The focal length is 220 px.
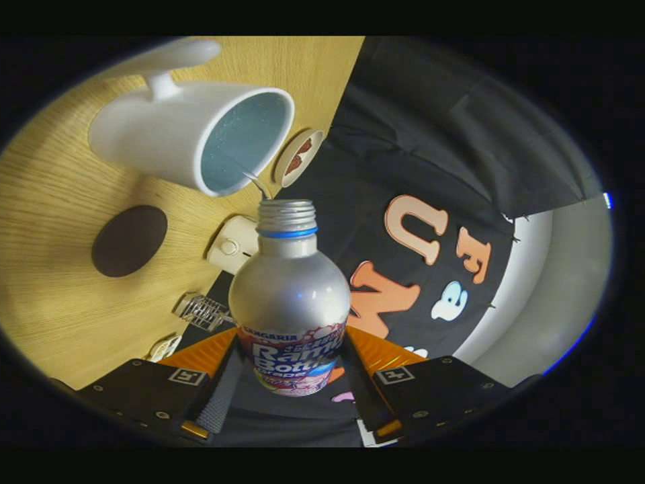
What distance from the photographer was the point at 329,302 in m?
0.101

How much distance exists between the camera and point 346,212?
795 millimetres

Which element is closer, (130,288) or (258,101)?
(258,101)

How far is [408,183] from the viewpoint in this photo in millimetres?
814

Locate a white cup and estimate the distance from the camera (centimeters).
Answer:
(173,138), 6.3 centimeters

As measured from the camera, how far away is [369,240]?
794 mm

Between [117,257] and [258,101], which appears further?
[117,257]

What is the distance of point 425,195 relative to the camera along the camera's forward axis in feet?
2.681

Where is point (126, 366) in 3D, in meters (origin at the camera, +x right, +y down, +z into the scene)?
(-0.082, 0.063, 0.050)

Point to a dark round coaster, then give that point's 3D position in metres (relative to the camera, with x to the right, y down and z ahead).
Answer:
(129,240), at (-0.190, -0.004, 0.157)

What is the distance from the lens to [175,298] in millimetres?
363

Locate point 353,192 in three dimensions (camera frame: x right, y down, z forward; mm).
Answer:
(118, -210, 800)

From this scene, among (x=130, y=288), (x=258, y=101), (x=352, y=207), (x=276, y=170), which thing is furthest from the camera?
(x=352, y=207)

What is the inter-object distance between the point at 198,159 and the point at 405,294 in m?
0.854

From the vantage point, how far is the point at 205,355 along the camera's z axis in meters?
0.088

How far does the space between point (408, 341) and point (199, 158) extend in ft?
3.201

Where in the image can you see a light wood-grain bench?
(52,222)

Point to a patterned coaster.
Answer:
(297, 156)

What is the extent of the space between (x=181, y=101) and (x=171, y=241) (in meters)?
0.250

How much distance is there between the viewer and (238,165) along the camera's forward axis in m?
0.135

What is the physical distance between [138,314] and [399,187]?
90.6 cm
